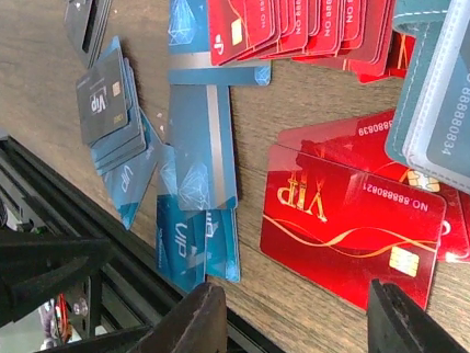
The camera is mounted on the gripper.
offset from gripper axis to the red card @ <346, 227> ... right: 2.0cm, down: 2.8cm
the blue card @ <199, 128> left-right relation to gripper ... left
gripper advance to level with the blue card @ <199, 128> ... 14.5cm
